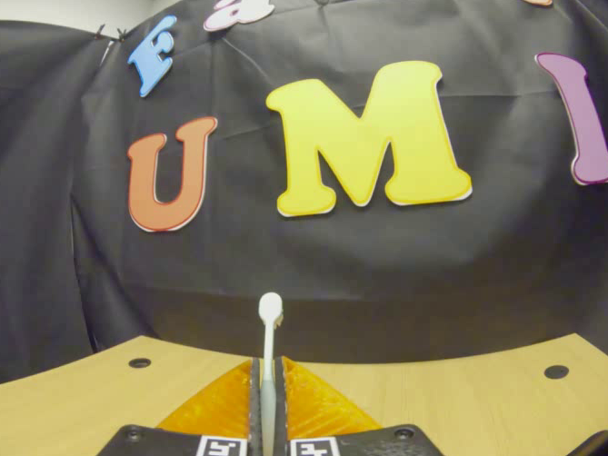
Input: Say the depth of the wooden bench near column 461, row 412. Tell me briefly.
Output: Depth: 30.1 cm.
Input: How much distance lies between the wooden bench near column 461, row 412 and the spot at pixel column 196, row 18, point to point? Tell me briefly.
Output: It comes to 132.9 cm.
Input: Need the closer of the spot at pixel column 353, row 64 and the spot at pixel column 454, row 247 to the camera. Tell me briefly.
Output: The spot at pixel column 454, row 247, by the look of it.
Input: How far is the spot at pixel column 196, row 18 from me, looking through this camera? Tell me briefly.
Output: Somewhere near 69.6 cm.
Input: Camera distance of the spot at pixel column 244, row 371? Tell me briefly.
Output: About 12.0 cm from the camera.
